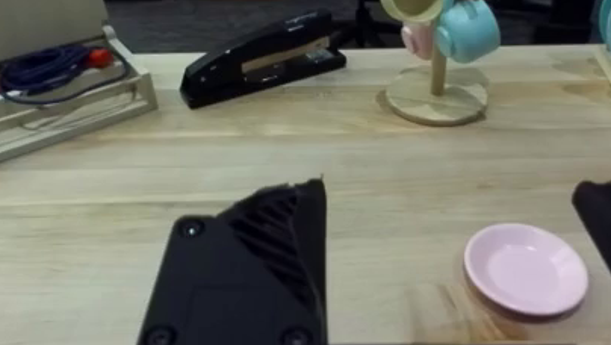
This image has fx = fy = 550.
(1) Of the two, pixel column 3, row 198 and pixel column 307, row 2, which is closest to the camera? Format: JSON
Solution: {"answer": "pixel column 3, row 198"}
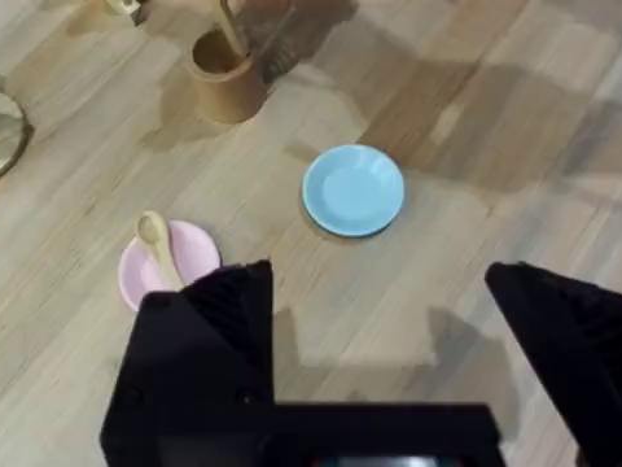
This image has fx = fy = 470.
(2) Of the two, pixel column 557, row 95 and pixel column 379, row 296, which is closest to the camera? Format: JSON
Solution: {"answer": "pixel column 379, row 296"}
